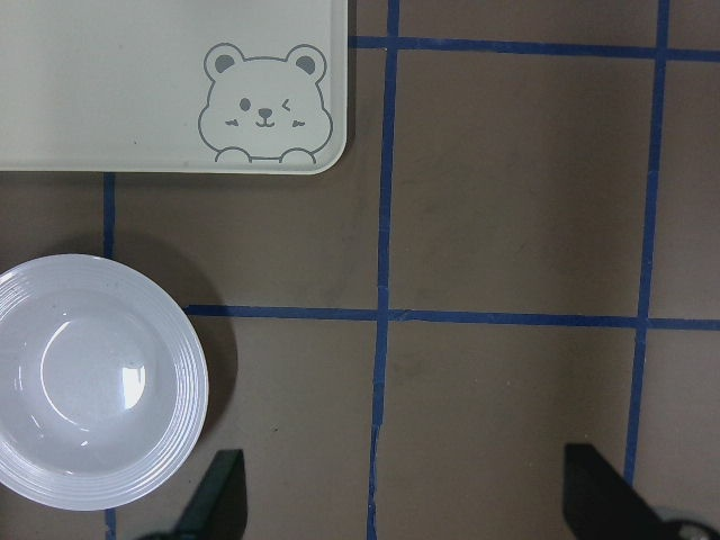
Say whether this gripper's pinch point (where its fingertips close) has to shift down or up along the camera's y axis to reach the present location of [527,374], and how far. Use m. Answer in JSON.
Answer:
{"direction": "down", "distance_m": 0.039}

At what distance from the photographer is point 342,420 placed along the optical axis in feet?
1.572

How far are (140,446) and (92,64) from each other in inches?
13.19

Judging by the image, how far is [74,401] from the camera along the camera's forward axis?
46.6cm

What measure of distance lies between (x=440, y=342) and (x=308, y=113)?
0.773ft

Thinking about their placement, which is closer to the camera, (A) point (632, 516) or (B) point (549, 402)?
(A) point (632, 516)

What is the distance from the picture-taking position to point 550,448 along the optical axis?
48.4 centimetres

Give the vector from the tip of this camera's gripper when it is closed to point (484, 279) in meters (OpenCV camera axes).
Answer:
(0.095, -0.048, 0.310)

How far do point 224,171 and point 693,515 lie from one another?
0.544 meters

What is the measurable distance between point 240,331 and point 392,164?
202 mm

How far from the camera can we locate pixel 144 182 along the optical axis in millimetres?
457

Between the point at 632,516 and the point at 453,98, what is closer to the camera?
the point at 632,516

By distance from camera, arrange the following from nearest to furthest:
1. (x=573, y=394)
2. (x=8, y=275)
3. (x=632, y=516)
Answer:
(x=632, y=516), (x=8, y=275), (x=573, y=394)

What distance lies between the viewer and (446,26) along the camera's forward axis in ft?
1.475

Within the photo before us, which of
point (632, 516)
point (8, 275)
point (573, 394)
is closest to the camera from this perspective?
point (632, 516)

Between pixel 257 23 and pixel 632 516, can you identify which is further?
pixel 257 23

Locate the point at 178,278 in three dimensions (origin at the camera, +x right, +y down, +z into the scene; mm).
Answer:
(-169, 11, 465)

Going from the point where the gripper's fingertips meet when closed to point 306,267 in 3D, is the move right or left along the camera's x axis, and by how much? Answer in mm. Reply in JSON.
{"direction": "left", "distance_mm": 65}

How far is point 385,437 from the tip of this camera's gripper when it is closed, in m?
0.336

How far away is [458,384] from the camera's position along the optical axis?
478 millimetres

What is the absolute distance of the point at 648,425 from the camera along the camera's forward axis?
1.588 ft

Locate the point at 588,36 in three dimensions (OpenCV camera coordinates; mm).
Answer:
(194, -201, 452)

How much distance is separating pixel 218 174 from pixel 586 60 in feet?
1.107

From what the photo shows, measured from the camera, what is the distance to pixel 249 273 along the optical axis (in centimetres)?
46.6

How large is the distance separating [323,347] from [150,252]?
176 millimetres

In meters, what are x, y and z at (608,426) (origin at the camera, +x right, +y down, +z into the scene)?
(0.225, 0.150, 0.483)

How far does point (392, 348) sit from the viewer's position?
0.474 m
